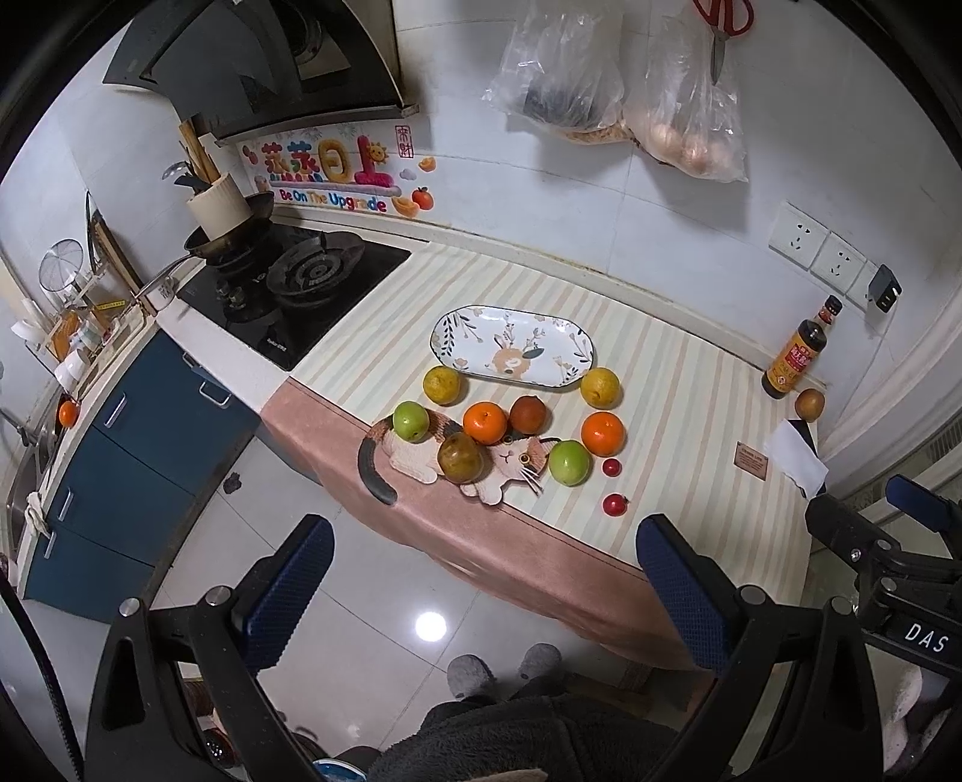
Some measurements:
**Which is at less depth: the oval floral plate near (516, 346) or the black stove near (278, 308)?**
Closer: the oval floral plate

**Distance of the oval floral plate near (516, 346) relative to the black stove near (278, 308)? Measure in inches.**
Around 21.8 in, point to point.

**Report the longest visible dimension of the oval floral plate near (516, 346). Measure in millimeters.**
It comes to about 284 mm.

